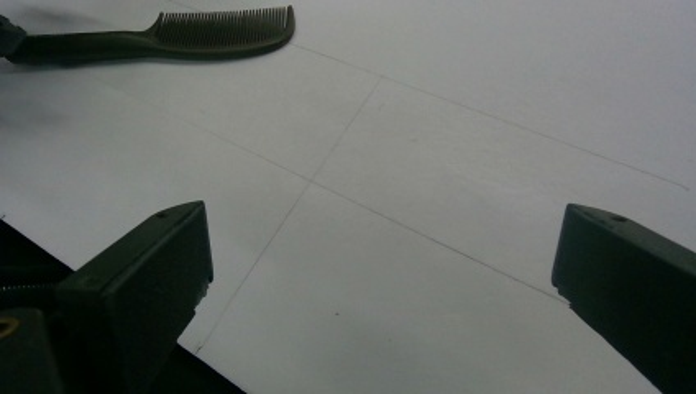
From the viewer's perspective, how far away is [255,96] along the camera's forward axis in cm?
24.5

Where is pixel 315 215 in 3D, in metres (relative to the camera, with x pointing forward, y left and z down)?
(0.203, 0.018, 0.011)

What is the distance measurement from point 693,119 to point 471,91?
0.133 meters

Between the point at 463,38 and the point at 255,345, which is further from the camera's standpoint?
the point at 463,38

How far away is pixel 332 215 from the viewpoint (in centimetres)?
20.2

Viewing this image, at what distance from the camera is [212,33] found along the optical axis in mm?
267

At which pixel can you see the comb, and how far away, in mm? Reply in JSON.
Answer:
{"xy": [164, 38], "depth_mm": 264}

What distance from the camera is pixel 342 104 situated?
0.777ft

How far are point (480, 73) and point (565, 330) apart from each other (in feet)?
0.545

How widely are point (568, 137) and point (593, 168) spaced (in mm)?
24

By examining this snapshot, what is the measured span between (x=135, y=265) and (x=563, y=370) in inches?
7.19

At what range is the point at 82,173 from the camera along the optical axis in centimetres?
22.5

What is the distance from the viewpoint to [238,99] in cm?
24.4

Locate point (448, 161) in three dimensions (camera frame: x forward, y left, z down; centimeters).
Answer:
(21.3, -6.1, -2.1)

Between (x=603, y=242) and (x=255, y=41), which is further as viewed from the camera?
(x=255, y=41)

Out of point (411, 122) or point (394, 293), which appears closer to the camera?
point (394, 293)

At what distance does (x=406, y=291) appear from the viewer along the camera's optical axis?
0.182 m

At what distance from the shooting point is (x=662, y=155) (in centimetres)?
20.8
